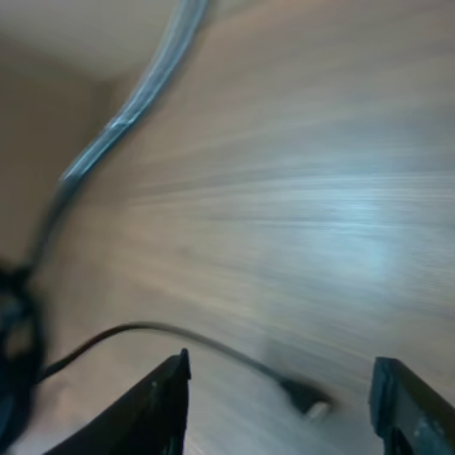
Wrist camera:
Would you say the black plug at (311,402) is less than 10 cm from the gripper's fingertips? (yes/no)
no
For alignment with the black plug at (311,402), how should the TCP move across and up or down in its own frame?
right: 1.9 cm, down: 19.4 cm
